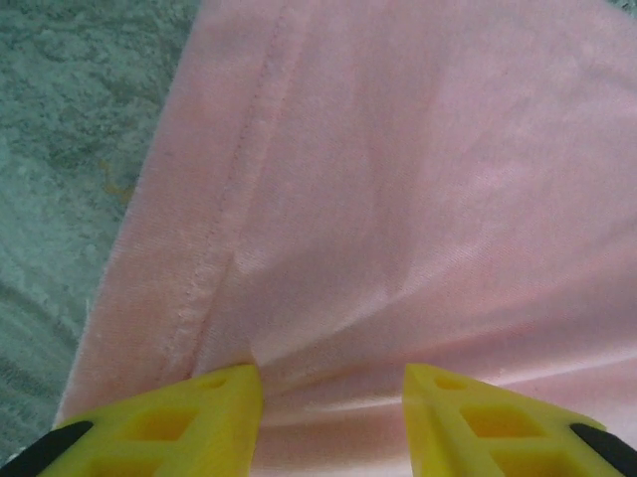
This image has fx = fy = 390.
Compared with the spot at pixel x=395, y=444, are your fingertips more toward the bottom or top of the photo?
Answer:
The fingertips are nearer the top of the photo than the spot at pixel x=395, y=444.
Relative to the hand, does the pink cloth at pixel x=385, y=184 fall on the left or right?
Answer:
To bring the tool in line with the pink cloth, nudge it right.
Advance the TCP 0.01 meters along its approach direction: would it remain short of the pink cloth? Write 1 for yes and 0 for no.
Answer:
1
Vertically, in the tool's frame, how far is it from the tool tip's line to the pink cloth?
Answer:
The gripper's vertical error to the pink cloth, expressed in its own frame, is 0.041 meters up.
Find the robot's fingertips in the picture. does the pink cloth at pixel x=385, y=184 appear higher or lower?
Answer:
The pink cloth at pixel x=385, y=184 is higher in the picture.
